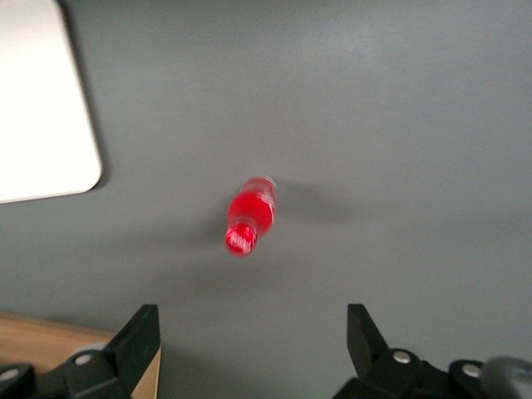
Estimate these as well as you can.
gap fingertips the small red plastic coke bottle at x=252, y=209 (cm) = 15.9
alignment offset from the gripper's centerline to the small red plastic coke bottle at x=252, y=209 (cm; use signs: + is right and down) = -0.8, -2.4
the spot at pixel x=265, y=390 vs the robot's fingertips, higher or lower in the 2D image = lower
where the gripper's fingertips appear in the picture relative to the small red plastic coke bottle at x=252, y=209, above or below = below
